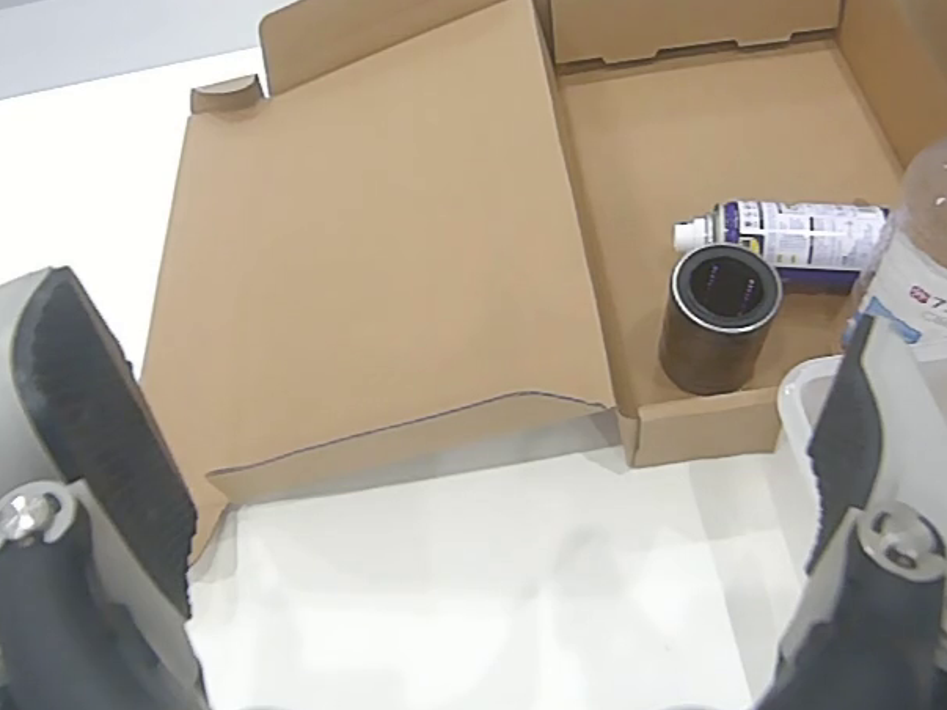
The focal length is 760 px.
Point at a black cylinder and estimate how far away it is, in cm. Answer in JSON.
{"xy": [721, 296], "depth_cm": 37.1}
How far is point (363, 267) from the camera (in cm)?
43.4
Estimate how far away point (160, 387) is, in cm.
43.8
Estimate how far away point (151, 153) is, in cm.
55.8
